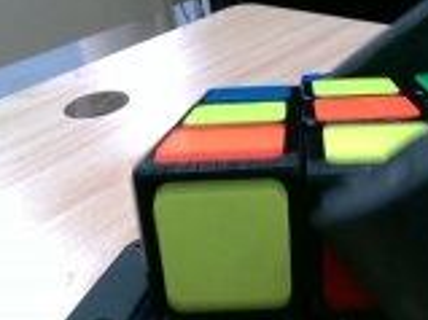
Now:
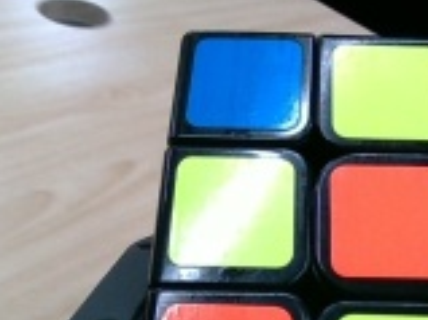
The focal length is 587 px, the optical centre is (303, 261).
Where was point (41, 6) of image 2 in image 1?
[68, 109]
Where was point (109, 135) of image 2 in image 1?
[127, 204]
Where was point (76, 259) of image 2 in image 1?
out of view
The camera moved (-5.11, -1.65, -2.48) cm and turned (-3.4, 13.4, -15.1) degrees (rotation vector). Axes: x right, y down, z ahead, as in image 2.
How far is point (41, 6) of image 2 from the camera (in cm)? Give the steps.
In image 1: (68, 109)
Lens distortion: small
Corrected for the turn = (68, 109) rotated by (3.4, -13.4, 15.1) degrees = (-54, -35)
Parallax in x = -54 − 41 = -95 px
Pixels from centre = -54 − 303 = -357 px
Depth = (focal length × move right − pixels from centre × move ahead) ÷ parallax = (587 × (-5.11) − (-357) × (-2.48)) ÷ (-95) = (-2999.57 − 885.36) ÷ (-95) = -3884.93 ÷ (-95) = 40.9 cm
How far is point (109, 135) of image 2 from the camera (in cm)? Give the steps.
In image 1: (127, 204)
Lens distortion: small
Corrected for the turn = (127, 204) rotated by (3.4, -13.4, 15.1) degrees = (-9, 93)
Parallax in x = -9 − 109 = -118 px
Pixels from centre = -9 − 303 = -312 px
Depth = (focal length × move right − pixels from centre × move ahead) ÷ parallax = (587 × (-5.11) − (-312) × (-2.48)) ÷ (-118) = (-2999.57 − 773.76) ÷ (-118) = -3773.33 ÷ (-118) = 32.0 cm
